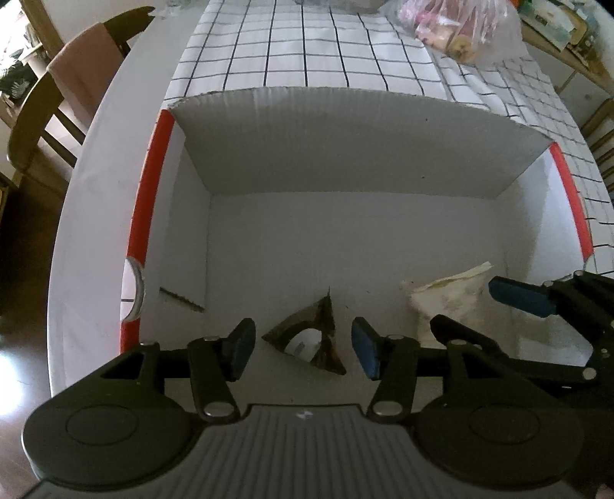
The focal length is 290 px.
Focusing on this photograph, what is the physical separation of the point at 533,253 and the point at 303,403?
0.734 feet

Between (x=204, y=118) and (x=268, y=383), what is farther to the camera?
(x=268, y=383)

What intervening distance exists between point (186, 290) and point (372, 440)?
154mm

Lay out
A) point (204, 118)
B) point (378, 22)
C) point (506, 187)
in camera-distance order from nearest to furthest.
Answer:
point (204, 118), point (506, 187), point (378, 22)

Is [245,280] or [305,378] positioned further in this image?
[245,280]

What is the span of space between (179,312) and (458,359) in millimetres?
151

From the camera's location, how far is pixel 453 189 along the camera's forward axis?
23.0 cm

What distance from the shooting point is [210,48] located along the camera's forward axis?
30.9cm

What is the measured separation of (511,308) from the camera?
21.3 centimetres

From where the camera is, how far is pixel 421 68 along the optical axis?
302 mm

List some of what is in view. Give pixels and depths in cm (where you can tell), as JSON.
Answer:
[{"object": "box floor", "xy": [345, 238], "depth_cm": 23.0}, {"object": "dark triangular snack packet", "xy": [307, 341], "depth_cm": 17.1}, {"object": "pale packet", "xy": [445, 303], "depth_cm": 17.4}, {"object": "wooden chair", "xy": [38, 114]}, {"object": "white cardboard box", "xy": [150, 200], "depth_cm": 12.6}]

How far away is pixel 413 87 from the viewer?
291 millimetres

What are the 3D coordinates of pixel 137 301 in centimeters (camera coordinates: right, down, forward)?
(-7.5, 2.0, 11.4)

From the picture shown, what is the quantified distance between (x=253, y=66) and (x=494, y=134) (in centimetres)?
28.4

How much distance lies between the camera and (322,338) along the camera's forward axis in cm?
16.9

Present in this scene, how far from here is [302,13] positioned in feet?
1.132

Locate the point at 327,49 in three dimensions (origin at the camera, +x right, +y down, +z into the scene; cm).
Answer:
(3.1, -27.4, 30.9)

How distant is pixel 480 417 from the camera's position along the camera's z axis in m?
0.049
